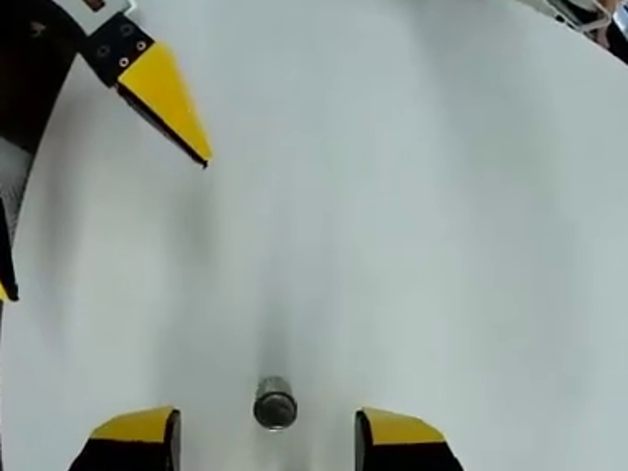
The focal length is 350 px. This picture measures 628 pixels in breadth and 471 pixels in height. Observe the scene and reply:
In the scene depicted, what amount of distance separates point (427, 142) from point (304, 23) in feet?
0.460

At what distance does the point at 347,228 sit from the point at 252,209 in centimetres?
5.4

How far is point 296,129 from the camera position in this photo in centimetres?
21.2

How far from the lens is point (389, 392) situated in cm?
16.6

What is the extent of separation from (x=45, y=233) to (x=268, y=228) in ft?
0.458

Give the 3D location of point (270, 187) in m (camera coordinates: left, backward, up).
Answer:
(0.024, -0.196, 0.027)

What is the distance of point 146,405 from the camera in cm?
14.6

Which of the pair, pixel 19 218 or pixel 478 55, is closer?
pixel 19 218

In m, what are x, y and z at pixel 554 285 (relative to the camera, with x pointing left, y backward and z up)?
(-0.172, -0.203, -0.030)

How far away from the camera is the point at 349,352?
170mm

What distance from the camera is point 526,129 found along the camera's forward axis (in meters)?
0.248

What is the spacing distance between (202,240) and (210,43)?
0.531ft

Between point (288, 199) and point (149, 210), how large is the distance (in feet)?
0.260

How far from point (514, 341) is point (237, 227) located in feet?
0.594

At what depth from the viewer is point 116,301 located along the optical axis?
0.162 meters

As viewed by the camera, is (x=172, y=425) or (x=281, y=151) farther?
(x=281, y=151)

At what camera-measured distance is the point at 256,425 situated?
0.497 ft

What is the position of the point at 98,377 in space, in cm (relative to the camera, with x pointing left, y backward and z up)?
(11.1, -14.6, -7.4)

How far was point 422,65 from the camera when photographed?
25.2 cm

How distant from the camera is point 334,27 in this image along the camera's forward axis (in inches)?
10.03

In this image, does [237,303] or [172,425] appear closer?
[172,425]

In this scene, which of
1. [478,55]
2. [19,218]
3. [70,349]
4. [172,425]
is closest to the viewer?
[172,425]

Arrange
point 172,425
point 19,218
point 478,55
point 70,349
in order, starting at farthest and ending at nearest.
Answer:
point 478,55
point 19,218
point 70,349
point 172,425
